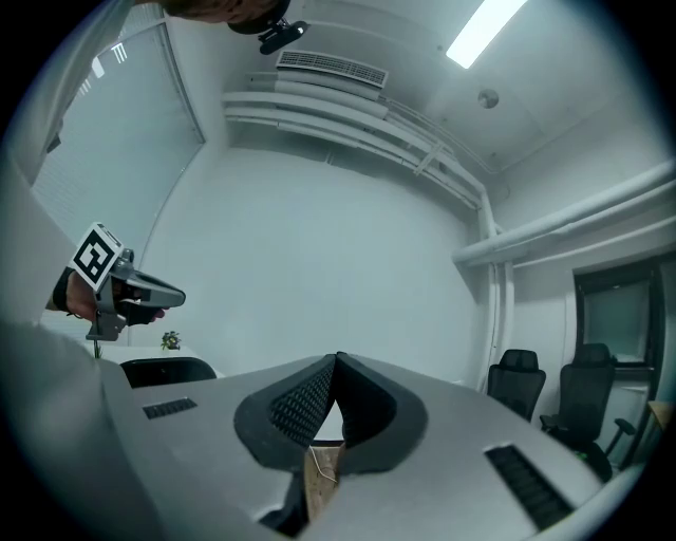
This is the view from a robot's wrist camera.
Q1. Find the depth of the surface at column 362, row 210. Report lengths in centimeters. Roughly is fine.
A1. 144 cm

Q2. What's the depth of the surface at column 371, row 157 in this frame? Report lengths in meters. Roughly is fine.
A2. 1.61 m

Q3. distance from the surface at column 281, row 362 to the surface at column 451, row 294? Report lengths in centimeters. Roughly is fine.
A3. 178 cm

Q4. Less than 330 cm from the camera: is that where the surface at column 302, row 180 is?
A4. Yes

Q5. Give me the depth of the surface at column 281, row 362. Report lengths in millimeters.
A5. 1063 mm

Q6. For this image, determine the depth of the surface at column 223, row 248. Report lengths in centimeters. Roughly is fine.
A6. 111 cm

